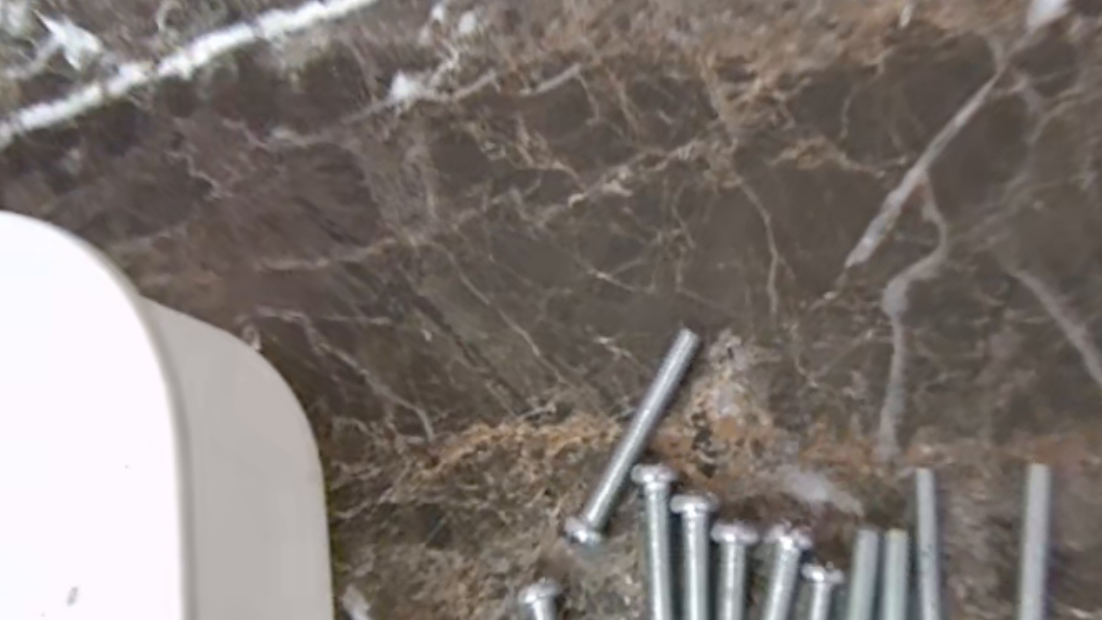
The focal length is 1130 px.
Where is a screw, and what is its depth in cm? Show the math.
Pixel: (597, 509)
Endpoints: (576, 540), (686, 329)
Size in the image = √((686 - 576)² + (540 - 329)²) = 238 px
Physical size ≈ 4.3 cm
Distance = focal length · physical size / size in the image = 1130 · 4.3 / 238 = 20.4 cm
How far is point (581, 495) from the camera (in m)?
0.225
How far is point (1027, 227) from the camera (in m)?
0.211
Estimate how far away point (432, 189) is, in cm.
24.7
